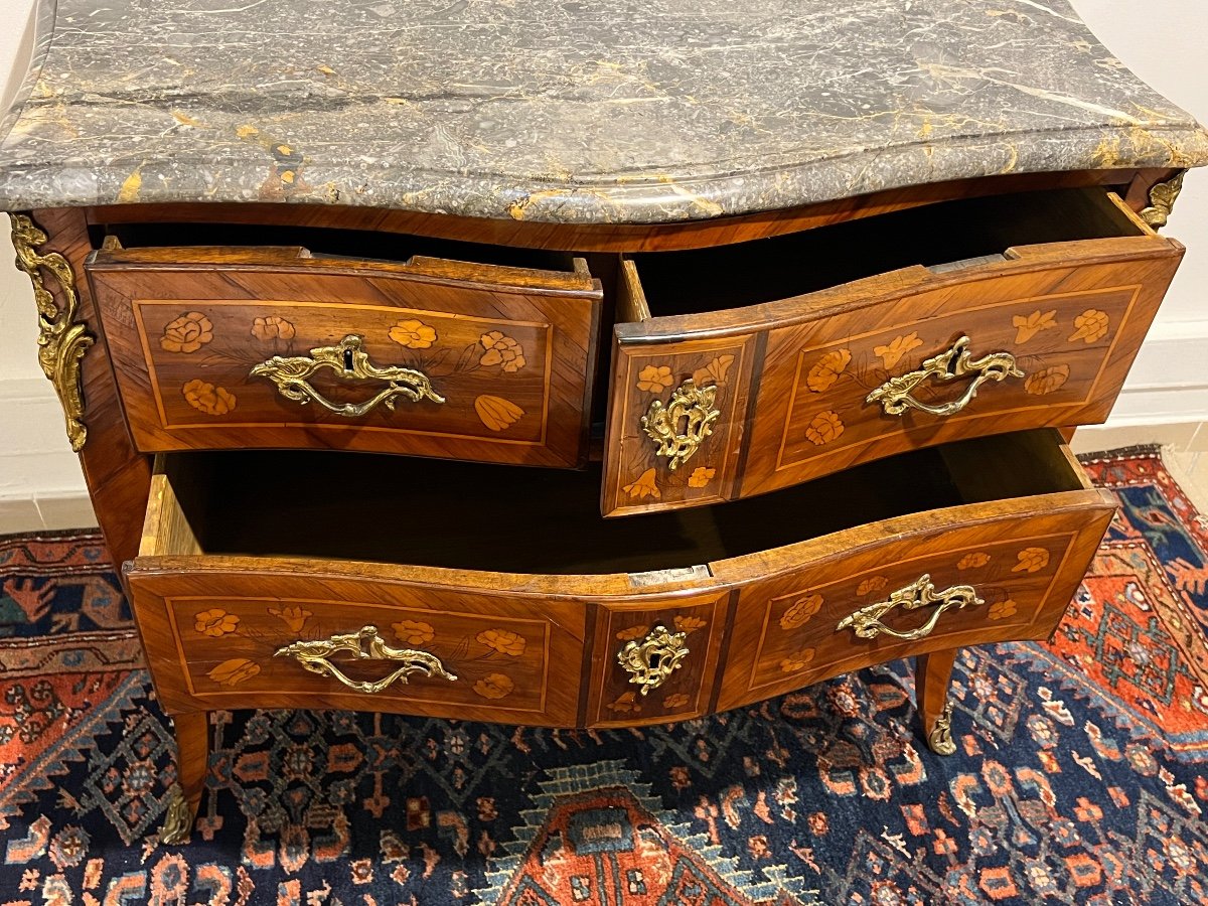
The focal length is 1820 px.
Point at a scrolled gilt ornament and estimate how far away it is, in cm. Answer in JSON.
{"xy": [54, 322], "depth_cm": 147.0}
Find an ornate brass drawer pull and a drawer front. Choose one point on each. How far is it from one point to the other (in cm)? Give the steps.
Ornate brass drawer pull: at (344, 369), depth ≈ 145.1 cm
Drawer front: at (869, 348), depth ≈ 147.8 cm
Offset across the image ≈ 42.3 cm
Depth offset = 147.8 − 145.1 = 2.7 cm
Total distance = √(offset across the image² + depth offset²) = √(42.3² + 2.7²) = 42.4 cm
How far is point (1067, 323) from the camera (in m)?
1.521
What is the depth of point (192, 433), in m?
1.504
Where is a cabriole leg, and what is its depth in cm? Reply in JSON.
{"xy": [935, 699], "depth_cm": 189.8}
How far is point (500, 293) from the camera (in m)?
1.398
